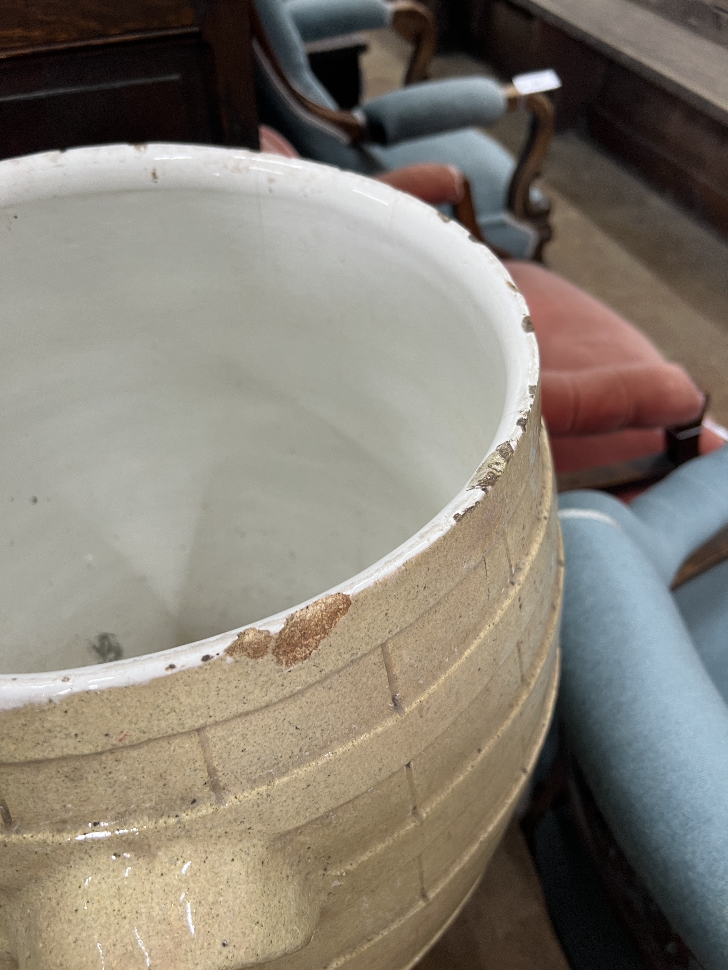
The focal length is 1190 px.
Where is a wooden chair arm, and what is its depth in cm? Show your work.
Location: (530, 152)
Edge pixels: (527, 219), (533, 94)
Apparent size = sqrt((533 - 527)**2 + (219 - 94)**2) = 125 px
True size ~ 27.0 cm
Depth = focal length * true size / apparent size = 1190 * 27.0 / 125 = 257.0 cm
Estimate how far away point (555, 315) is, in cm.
216.1
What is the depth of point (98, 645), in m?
1.47
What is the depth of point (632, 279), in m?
3.04
